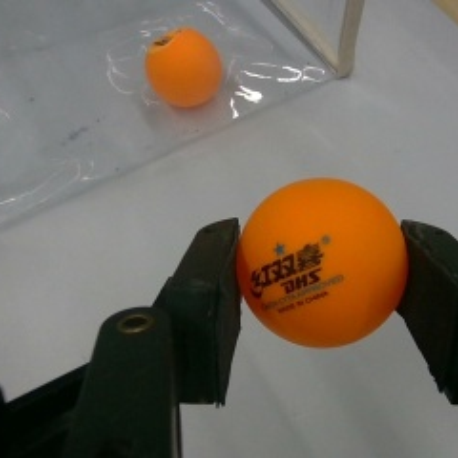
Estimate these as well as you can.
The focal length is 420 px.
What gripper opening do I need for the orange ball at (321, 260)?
~3.2 cm.
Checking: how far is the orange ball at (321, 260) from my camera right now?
~6.8 cm.
